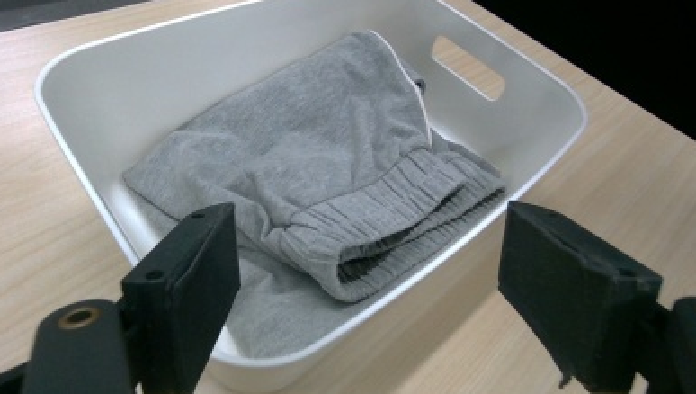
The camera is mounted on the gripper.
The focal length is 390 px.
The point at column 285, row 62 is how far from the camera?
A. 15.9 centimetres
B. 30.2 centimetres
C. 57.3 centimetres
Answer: B
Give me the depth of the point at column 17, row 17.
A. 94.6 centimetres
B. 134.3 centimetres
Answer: B
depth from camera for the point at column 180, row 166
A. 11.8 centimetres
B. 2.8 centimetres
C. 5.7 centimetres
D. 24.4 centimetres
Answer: D
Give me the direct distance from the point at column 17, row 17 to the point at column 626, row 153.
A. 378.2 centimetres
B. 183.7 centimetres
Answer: B
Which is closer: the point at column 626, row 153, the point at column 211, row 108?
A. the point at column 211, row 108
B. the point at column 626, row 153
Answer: A
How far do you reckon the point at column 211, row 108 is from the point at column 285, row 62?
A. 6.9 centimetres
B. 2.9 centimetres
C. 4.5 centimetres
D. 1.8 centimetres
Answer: A
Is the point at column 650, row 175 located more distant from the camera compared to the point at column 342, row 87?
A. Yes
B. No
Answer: A
